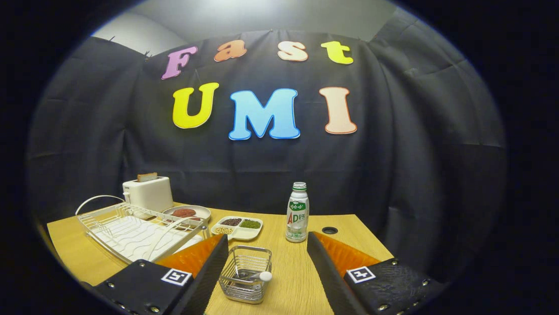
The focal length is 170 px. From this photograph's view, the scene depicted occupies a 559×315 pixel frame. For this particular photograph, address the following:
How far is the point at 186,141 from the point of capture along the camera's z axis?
0.775 metres

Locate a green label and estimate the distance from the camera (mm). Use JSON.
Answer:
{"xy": [298, 212], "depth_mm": 419}

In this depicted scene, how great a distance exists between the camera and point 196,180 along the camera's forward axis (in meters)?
0.772

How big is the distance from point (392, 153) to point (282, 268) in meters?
0.769

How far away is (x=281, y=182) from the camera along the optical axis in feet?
2.524

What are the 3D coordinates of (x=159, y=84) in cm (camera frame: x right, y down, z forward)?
(-76.9, -58.0, 76.5)

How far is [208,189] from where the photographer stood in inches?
30.34

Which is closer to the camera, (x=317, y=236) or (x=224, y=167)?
(x=317, y=236)

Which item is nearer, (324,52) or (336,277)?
(336,277)

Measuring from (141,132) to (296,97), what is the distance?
0.942 meters

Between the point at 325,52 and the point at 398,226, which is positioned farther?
the point at 325,52

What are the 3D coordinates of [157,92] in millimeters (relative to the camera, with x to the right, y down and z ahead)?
(-767, -511, 763)

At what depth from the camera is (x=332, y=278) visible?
0.069 metres

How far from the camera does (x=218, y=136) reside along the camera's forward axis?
0.778 metres

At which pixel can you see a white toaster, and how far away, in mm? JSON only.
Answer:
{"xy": [147, 193], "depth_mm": 470}

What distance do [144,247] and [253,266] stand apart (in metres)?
0.307

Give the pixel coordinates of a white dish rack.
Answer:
(129, 230)

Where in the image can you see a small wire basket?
(245,281)

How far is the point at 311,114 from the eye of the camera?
772 mm

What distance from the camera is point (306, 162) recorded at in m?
0.768

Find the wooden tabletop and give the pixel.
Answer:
(294, 296)

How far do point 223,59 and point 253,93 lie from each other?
1.197 ft
